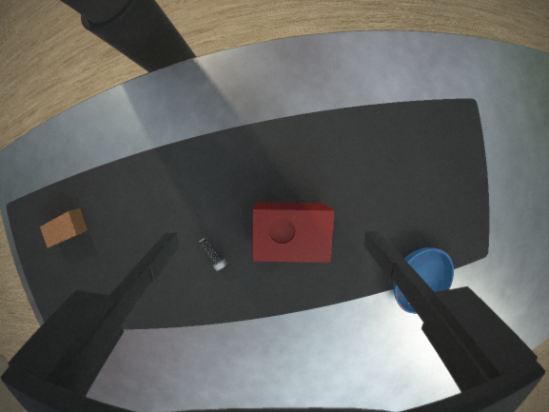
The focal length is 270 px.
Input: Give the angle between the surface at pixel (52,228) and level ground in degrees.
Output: 0
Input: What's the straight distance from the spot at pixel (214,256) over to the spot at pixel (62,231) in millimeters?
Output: 194
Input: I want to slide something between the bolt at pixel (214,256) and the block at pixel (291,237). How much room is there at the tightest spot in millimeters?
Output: 33
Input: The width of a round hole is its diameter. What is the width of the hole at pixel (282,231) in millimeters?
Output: 22
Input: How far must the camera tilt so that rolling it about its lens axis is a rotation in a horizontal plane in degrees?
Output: 9
